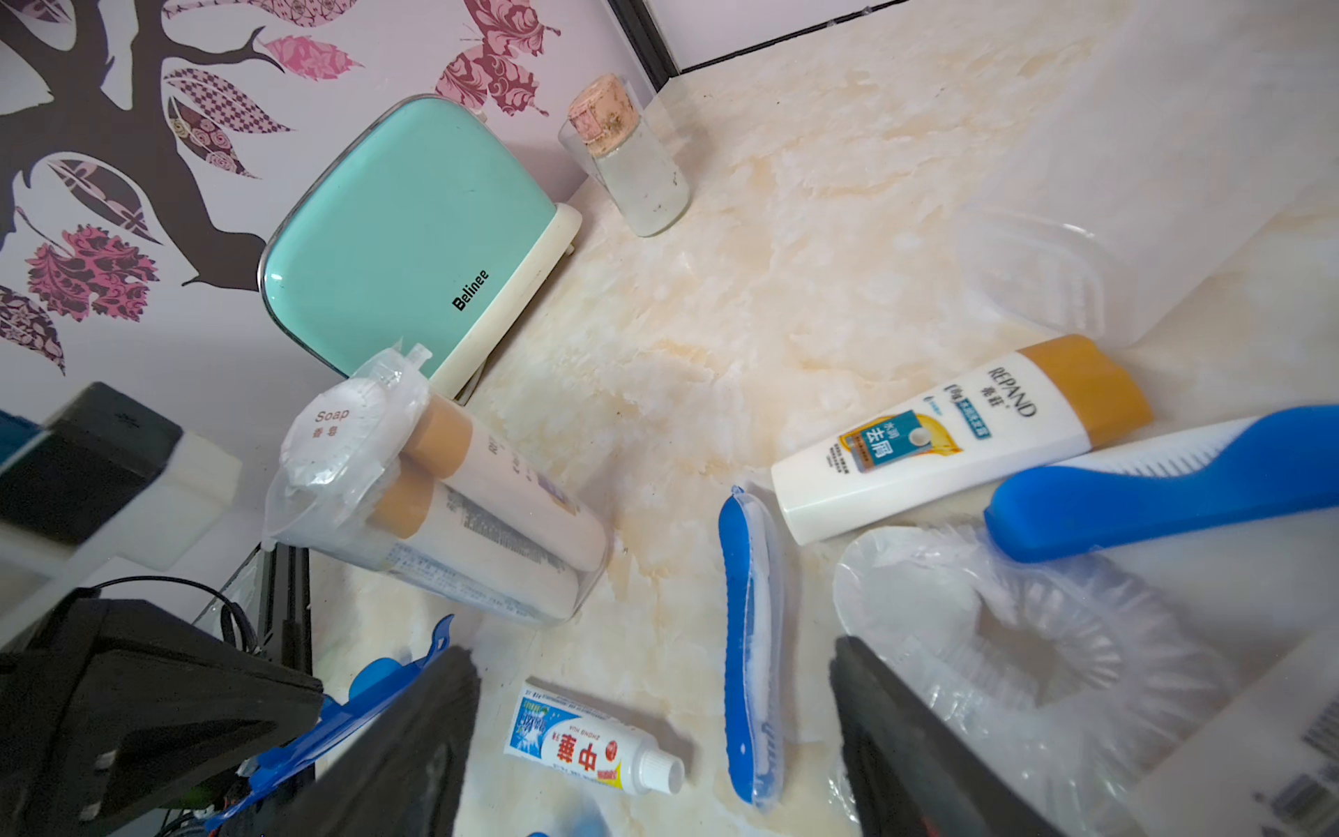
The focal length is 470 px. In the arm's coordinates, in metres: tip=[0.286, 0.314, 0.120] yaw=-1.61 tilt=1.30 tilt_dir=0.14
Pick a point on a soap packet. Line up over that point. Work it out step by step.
Soap packet: pixel (341, 441)
Going straight down, the gripper lands at: (824, 767)
Offset right in the image ~ -0.110 m
Offset up in the image ~ 0.078 m
Image right, in the arm's axes = (cos(yaw), sin(yaw)) = (cos(-1.61), sin(-1.61)) = (-0.039, -0.999)
Image up, in the arm's axes = (-sin(yaw), cos(yaw)) = (0.999, -0.039)
Move = offset right * image right + offset up * image up = -0.110 * (-0.039, -0.999) + 0.078 * (0.999, -0.039) = (0.082, 0.107) m
Target = tip + move = (0.286, 0.314) + (0.082, 0.107) = (0.368, 0.421) m
Distance to move = sqrt(0.082**2 + 0.107**2) = 0.135 m
Lined up to begin with (within 0.02 m)? 0.135 >= 0.02, so no
